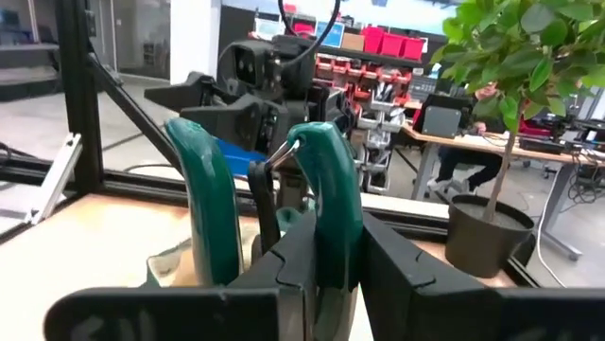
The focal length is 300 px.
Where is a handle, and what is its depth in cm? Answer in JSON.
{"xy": [322, 155], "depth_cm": 8.7}
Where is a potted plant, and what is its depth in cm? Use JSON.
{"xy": [526, 44], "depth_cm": 33.6}
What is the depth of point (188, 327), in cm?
3.5
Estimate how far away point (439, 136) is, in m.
2.016
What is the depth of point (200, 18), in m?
4.558
